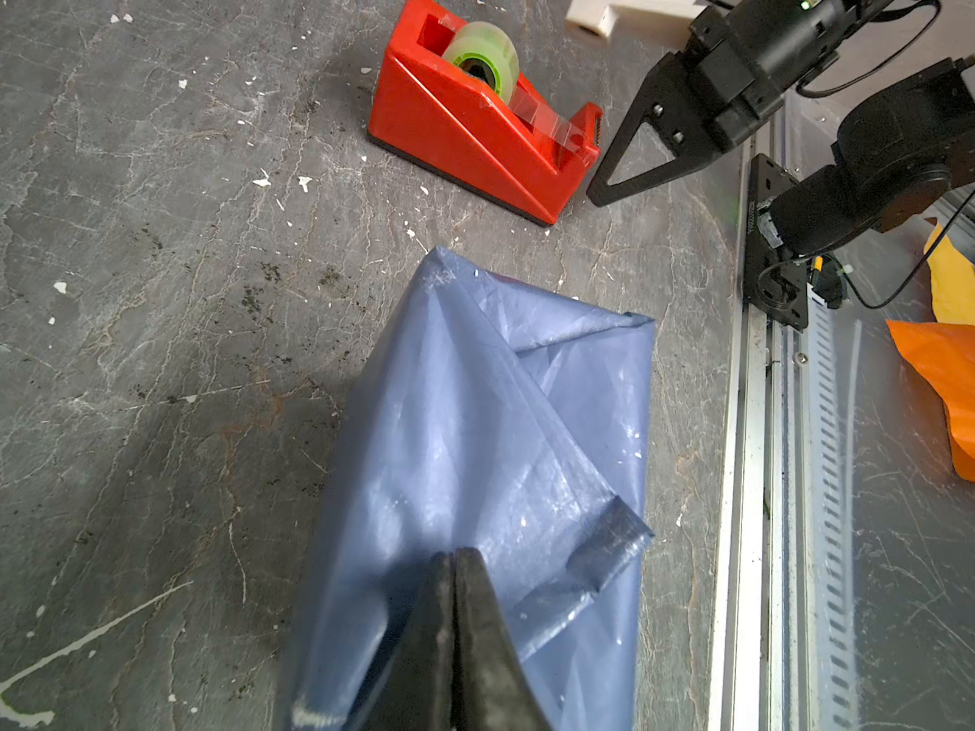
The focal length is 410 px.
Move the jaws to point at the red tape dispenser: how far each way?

right by 0.2 in / up by 3.7 in

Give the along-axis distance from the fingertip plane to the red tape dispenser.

8.9 in

